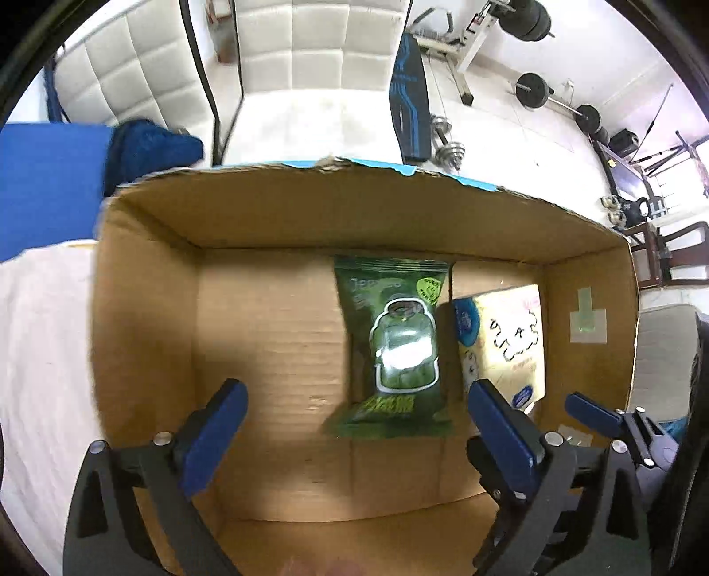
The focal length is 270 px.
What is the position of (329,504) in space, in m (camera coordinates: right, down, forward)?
(-0.024, 0.187, 0.194)

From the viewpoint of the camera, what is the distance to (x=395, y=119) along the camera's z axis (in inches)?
36.83

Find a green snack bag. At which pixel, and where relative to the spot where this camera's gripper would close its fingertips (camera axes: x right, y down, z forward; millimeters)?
[397,350], offset (27, 0, 47)

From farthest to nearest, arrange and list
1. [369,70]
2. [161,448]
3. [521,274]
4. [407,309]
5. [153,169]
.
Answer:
[369,70], [153,169], [521,274], [407,309], [161,448]

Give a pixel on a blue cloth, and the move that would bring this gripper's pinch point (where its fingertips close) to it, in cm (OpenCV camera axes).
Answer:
(146, 151), offset (-48.8, -37.8, 28.7)

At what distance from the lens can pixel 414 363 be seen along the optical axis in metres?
0.18

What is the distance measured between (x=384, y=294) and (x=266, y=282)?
0.09 metres

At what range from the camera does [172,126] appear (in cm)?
47.5

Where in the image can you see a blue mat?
(49, 182)

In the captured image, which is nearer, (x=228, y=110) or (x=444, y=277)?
(x=444, y=277)

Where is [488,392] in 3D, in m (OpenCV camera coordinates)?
(0.053, 0.038, 0.096)

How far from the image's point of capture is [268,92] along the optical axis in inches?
22.15

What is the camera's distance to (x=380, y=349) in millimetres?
178

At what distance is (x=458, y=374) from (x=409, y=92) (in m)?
1.26

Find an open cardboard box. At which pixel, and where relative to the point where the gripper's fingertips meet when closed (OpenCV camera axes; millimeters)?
(146, 319), offset (-117, -23, -13)

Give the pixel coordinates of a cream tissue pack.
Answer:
(510,341)

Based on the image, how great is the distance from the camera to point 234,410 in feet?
0.31

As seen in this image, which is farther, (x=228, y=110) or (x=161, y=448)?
(x=228, y=110)

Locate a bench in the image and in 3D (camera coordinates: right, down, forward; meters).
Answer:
(410, 98), at (0.240, -0.898, 0.956)

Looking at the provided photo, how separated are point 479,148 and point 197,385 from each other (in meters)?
1.56

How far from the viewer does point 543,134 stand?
132.0 cm

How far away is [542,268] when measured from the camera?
0.24 meters

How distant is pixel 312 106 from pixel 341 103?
0.274ft
